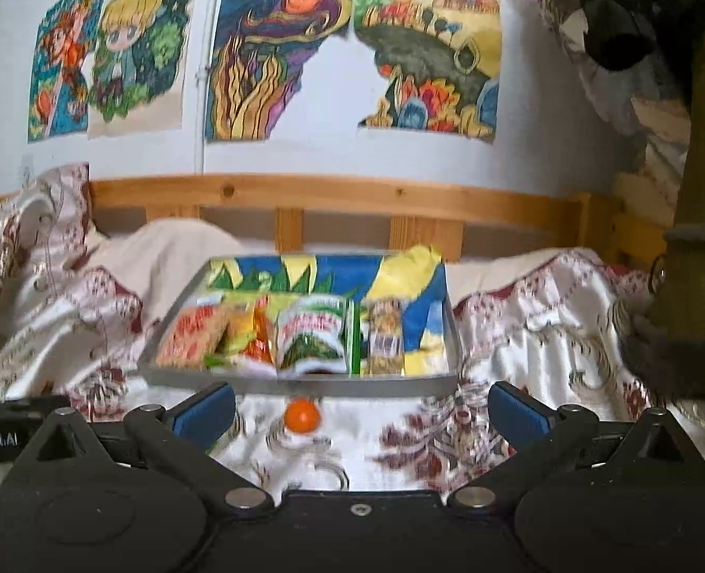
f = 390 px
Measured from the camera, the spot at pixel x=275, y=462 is 0.299 m away.
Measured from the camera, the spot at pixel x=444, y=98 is 0.609 m away.
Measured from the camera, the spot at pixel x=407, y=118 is 0.628 m away.
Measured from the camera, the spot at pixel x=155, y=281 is 0.545 m away.
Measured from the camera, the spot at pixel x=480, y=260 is 0.633 m away.
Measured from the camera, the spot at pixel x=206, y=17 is 0.588 m away.
